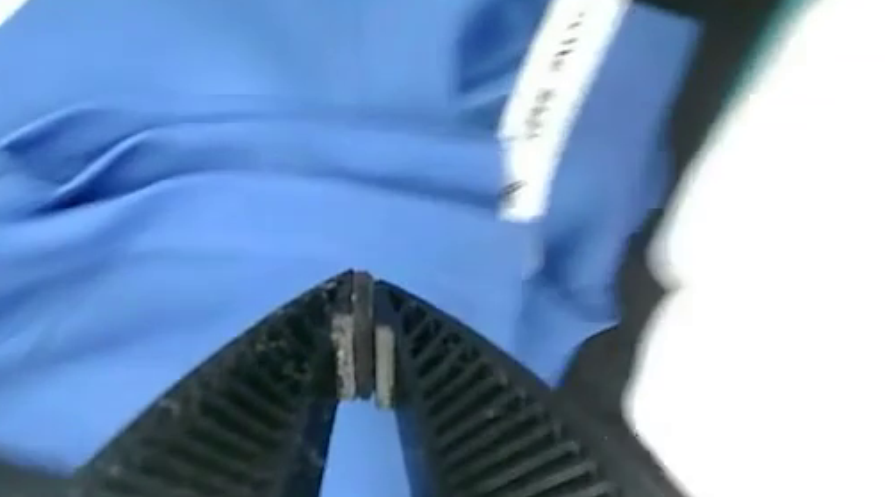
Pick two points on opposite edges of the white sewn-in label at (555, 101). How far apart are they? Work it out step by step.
Actual size: about 1.4 cm
Edges: (515, 85), (579, 111)
Size in the image = sqrt((579 - 515)^2 + (111 - 85)^2) = 69 px
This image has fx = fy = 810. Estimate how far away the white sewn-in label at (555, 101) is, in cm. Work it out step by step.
Depth = focal length * actual size / size in the image = 810 * 1.4 / 69 = 16.4 cm
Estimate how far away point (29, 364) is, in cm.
17.4
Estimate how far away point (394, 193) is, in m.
0.166
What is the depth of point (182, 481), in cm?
8.7
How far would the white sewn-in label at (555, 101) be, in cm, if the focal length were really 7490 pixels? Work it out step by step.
Depth = focal length * actual size / size in the image = 7490 * 1.4 / 69 = 152.0 cm
